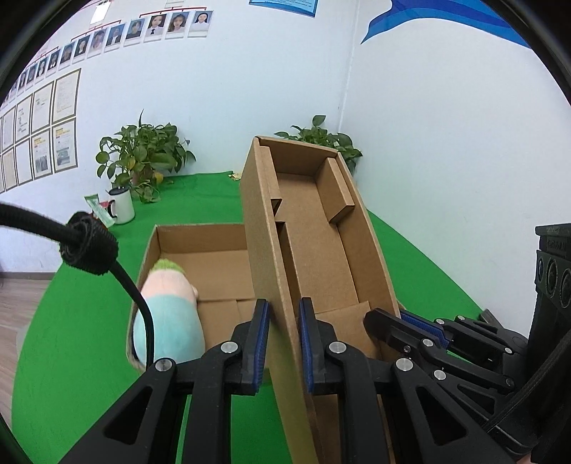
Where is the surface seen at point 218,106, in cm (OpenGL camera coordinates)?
(-35.6, 75.2, -96.0)

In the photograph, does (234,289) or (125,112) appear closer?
(234,289)

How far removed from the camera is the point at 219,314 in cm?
38.1

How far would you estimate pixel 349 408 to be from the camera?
4.7cm

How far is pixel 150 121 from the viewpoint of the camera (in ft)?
2.885

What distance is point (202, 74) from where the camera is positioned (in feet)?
2.710

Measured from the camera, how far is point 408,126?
2.317 ft

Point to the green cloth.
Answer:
(71,339)

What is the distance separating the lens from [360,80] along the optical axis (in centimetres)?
90.9

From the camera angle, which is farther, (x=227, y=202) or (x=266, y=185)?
(x=227, y=202)

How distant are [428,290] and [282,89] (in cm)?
118.1

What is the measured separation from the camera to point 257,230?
0.486 ft

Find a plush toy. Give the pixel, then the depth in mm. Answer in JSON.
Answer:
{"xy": [168, 311], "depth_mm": 242}

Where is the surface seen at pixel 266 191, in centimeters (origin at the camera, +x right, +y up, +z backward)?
(-1.3, 3.6, -14.1)

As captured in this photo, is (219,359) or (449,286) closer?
(219,359)

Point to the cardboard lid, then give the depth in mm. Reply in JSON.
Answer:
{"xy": [314, 228], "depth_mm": 185}

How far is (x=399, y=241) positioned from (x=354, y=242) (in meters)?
0.715

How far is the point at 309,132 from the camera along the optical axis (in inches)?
41.88

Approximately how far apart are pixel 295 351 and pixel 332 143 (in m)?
1.146

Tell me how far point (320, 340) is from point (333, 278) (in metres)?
0.091
